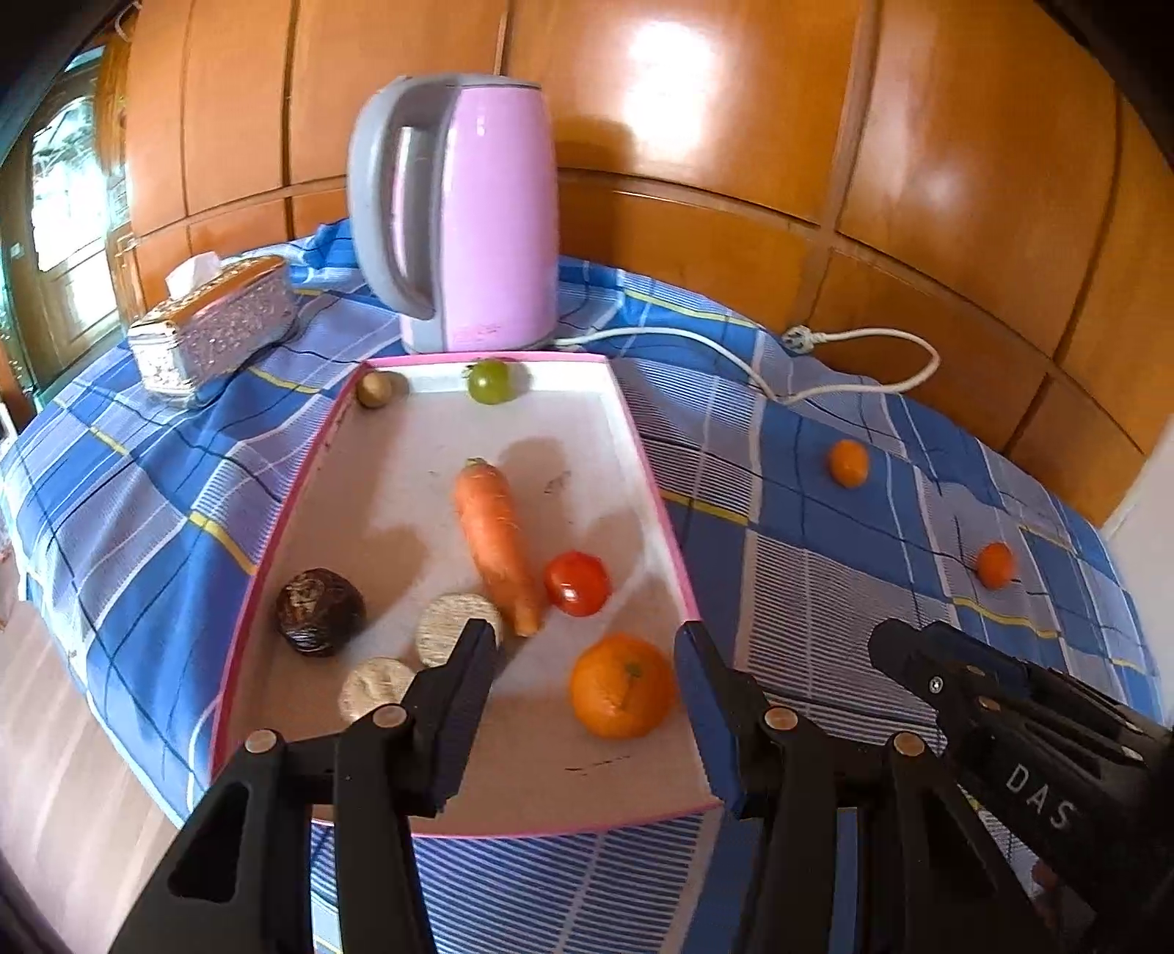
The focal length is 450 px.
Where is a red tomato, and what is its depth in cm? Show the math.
Position in the image: (577, 583)
Edge pixels: (569, 551), (586, 616)
Apparent size = sqrt((586 - 569)^2 + (616 - 551)^2) = 67 px
Real size: about 2.9 cm
Depth = focal length * real size / apparent size = 450 * 2.9 / 67 = 19.5 cm
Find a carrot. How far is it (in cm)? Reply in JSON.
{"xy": [495, 539], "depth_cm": 19.6}
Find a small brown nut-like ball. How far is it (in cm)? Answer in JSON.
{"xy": [372, 388], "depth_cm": 28.1}
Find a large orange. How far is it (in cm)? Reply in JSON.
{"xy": [622, 686], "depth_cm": 14.6}
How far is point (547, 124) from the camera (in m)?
0.248
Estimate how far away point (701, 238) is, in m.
0.419
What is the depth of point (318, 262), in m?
0.519
